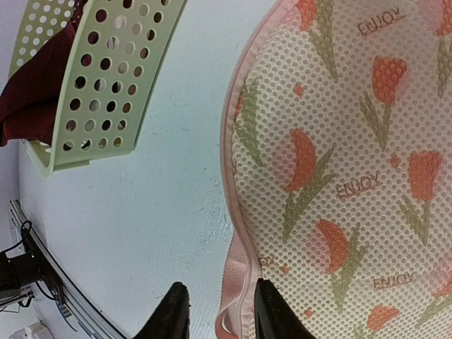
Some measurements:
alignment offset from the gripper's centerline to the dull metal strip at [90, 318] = left 215 mm, down 265 mm
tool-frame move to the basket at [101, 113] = left 86 mm, up 55 mm, forward 96 mm
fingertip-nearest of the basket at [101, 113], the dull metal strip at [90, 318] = basket
